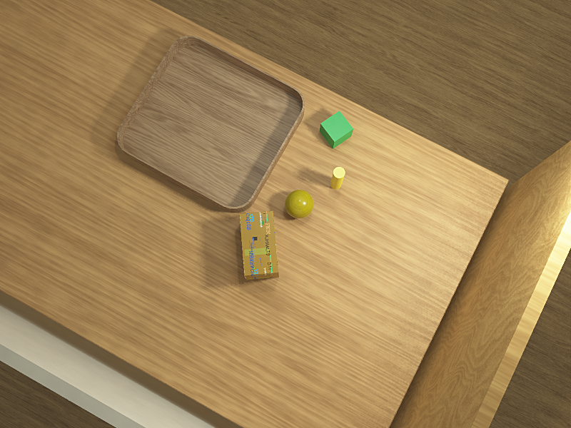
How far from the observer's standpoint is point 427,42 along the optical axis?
215.4cm

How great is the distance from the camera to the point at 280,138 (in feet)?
4.440

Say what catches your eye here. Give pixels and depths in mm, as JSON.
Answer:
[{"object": "tray", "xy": [212, 123], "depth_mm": 1360}, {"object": "ball", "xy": [299, 204], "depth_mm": 1270}]

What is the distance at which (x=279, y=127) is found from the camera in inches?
53.46

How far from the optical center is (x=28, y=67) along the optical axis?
1.390 meters

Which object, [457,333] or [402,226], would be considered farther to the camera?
[402,226]

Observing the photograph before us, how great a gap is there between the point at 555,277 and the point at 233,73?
78.3 centimetres

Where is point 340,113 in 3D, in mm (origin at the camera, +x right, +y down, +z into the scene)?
(109, -200, 1317)

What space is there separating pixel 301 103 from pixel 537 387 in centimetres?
116.5

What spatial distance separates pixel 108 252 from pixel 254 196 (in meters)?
0.309

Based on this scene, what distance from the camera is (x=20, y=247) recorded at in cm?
131.1

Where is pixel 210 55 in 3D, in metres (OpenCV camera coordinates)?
(-0.158, -0.332, 1.391)

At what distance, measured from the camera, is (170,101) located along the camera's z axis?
137.0cm

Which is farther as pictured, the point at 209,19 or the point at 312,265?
the point at 209,19

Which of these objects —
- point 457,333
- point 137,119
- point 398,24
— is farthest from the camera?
point 398,24

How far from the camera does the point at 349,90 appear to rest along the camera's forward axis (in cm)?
211.9

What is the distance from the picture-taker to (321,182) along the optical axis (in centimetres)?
133.7

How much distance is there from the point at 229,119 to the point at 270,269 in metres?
0.337
